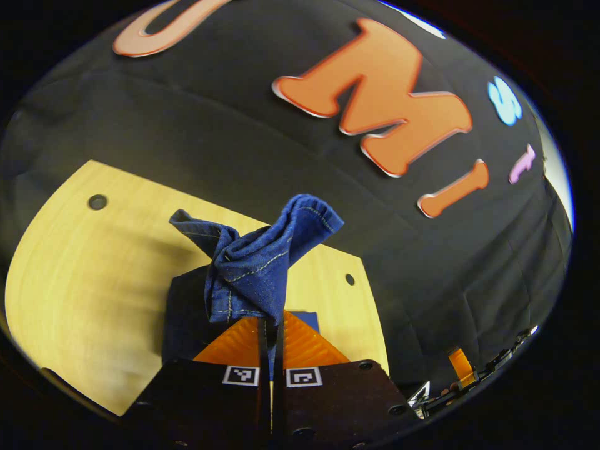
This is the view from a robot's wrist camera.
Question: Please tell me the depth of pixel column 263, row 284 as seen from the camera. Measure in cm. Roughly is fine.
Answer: 12 cm

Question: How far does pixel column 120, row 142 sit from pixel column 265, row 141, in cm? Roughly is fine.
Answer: 40 cm

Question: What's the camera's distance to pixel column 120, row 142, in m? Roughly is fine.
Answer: 0.32 m

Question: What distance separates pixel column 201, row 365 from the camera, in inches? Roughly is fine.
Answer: 2 in

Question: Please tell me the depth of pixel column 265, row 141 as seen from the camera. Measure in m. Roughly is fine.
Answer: 0.40 m

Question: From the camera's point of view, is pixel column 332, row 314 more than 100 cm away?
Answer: no

